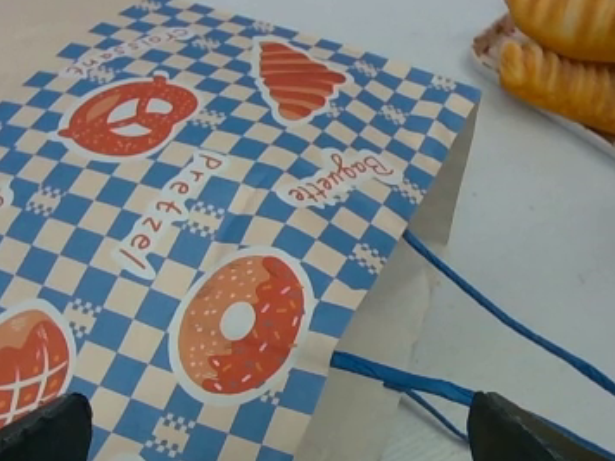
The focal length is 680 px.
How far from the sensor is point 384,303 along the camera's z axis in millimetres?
431

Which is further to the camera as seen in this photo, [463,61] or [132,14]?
[463,61]

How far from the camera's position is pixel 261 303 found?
0.665 ft

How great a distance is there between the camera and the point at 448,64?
57.9cm

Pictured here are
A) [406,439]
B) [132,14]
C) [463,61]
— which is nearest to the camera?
[132,14]

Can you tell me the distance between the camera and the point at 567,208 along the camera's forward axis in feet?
1.620

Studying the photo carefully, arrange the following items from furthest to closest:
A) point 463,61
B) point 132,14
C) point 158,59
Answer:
point 463,61 → point 132,14 → point 158,59

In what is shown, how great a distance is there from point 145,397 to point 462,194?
13.77 inches

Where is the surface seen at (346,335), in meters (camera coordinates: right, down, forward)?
(0.024, 0.066, 0.417)

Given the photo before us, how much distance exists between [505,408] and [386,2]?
21.70 inches

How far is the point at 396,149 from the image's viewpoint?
276mm

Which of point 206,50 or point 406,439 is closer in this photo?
point 206,50

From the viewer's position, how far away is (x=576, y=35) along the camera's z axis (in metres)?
0.501

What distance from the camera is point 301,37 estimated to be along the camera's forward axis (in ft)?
1.098

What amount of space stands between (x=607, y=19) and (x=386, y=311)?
269 millimetres

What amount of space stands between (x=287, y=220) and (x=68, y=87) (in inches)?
4.95

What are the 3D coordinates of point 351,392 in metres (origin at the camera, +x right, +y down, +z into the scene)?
(0.026, 0.097, 0.394)

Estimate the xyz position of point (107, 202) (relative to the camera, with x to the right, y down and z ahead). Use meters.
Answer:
(-0.069, -0.009, 0.237)

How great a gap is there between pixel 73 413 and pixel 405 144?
7.29 inches

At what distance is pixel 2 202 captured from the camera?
243mm

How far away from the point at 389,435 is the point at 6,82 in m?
0.270

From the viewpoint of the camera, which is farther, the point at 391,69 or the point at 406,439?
the point at 406,439

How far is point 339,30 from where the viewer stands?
1.961ft
